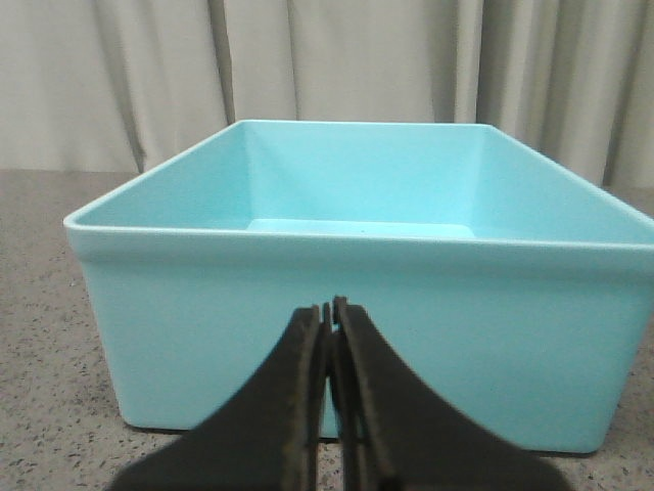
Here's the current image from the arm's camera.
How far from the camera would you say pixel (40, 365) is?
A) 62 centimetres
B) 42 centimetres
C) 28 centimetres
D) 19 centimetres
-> C)
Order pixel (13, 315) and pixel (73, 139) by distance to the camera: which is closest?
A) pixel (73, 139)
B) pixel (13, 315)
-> B)
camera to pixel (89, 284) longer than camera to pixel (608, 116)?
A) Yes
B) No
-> B)
